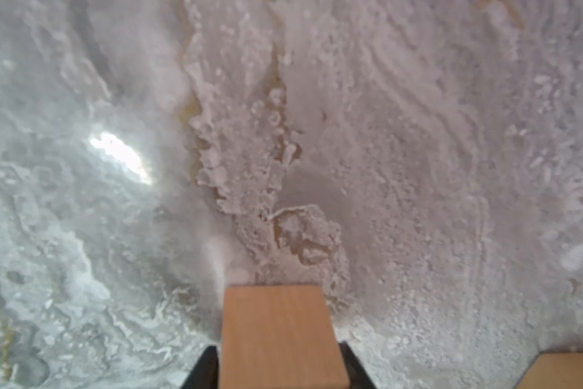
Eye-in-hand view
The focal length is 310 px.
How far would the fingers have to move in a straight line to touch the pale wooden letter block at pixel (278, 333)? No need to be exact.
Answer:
2 cm
